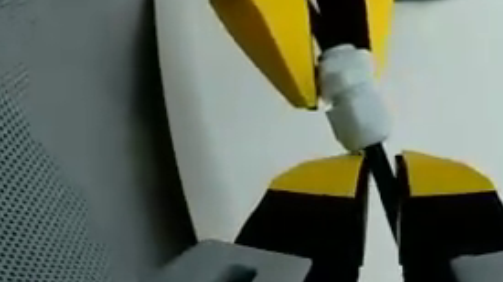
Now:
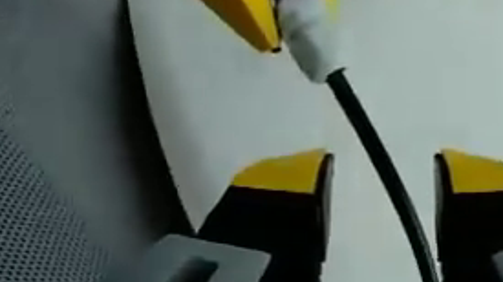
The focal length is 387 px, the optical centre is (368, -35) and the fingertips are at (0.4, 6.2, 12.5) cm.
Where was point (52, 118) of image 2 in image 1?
[63, 100]
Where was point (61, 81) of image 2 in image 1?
[76, 63]
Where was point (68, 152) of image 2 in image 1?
[76, 137]
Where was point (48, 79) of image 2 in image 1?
[63, 60]
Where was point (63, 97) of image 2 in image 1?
[77, 80]
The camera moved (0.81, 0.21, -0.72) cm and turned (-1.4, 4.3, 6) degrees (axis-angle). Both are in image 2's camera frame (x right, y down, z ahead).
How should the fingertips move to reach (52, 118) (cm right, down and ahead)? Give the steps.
In image 1: (63, 100)
Lens distortion: too large to triangulate
Depth by eye ≈ 16.7 cm
Right of the camera ≈ -19.8 cm
Down from the camera ≈ 9.5 cm
Offset = (right, down, depth) - fingertips = (-19.8, 9.5, 16.7) - (0.4, 6.2, 12.5) = (-20.2, 3.3, 4.2) cm
Between the fingers? no
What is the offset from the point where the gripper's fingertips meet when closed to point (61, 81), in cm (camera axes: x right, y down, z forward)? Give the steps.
In image 1: (76, 63)
Lens distortion: too large to triangulate
Depth by eye ≈ 19.0 cm
Right of the camera ≈ -20.6 cm
Down from the camera ≈ 7.7 cm
Offset = (right, down, depth) - fingertips = (-20.6, 7.7, 19.0) - (0.4, 6.2, 12.5) = (-21.0, 1.5, 6.5) cm
Between the fingers? no
